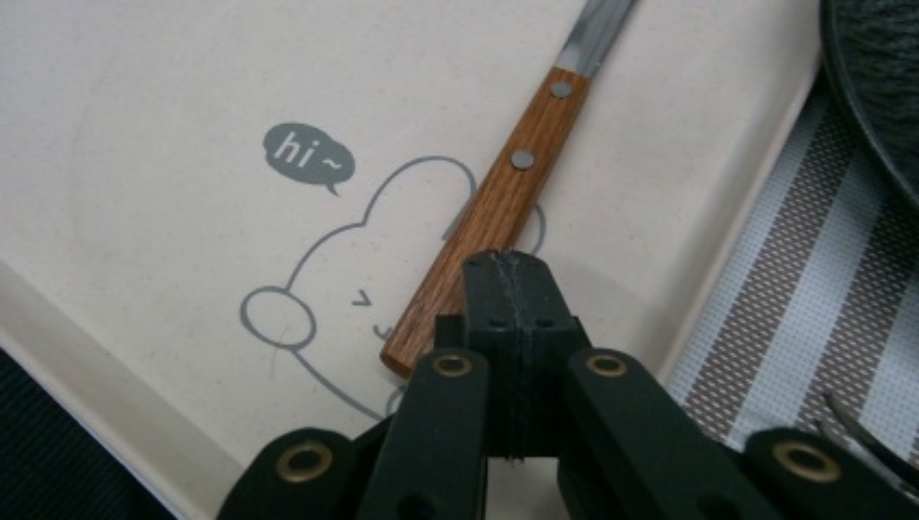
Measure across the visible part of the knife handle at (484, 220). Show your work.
Actual size ~ 1.3 cm
Opposite edges: (467, 210), (515, 239)
Size in the image = sqrt((515 - 467)**2 + (239 - 210)**2) = 56 px
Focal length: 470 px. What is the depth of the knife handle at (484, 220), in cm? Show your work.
Distance = focal length * actual size / size in the image = 470 * 1.3 / 56 = 10.9 cm
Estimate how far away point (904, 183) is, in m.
0.10
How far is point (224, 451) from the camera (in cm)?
11.6
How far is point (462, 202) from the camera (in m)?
0.14
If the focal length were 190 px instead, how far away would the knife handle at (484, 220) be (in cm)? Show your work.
Distance = focal length * actual size / size in the image = 190 * 1.3 / 56 = 4.4 cm
